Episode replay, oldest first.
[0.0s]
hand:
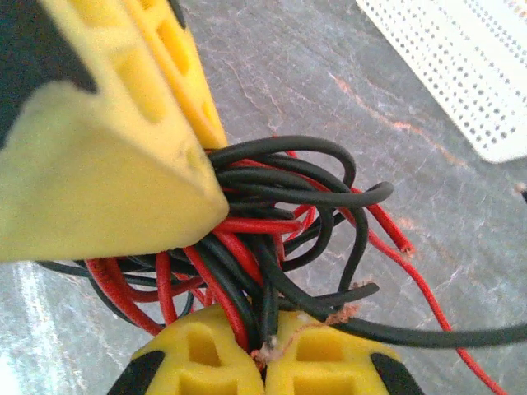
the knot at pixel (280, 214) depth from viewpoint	79 mm
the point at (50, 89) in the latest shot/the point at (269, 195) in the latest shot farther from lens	The point at (269, 195) in the latest shot
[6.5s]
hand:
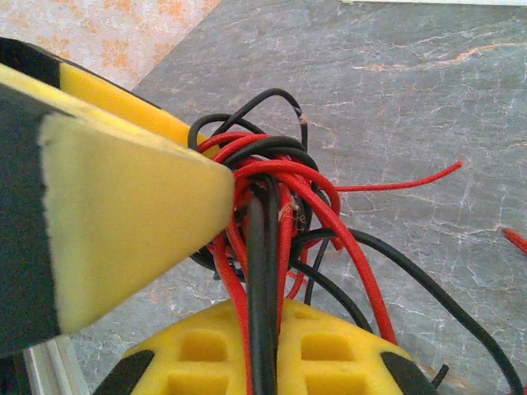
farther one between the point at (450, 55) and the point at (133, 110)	The point at (450, 55)
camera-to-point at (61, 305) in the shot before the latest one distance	236 mm
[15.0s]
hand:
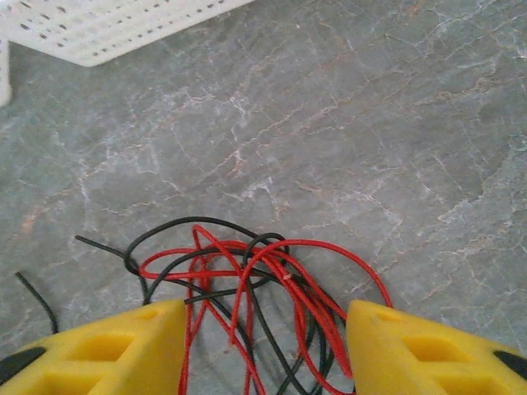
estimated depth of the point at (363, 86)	221 mm
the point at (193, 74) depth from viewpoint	260 mm
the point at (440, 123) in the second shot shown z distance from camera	254 mm
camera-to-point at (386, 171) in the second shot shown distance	253 mm
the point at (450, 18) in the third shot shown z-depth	215 mm
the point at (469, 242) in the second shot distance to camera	201 mm
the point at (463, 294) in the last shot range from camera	181 mm
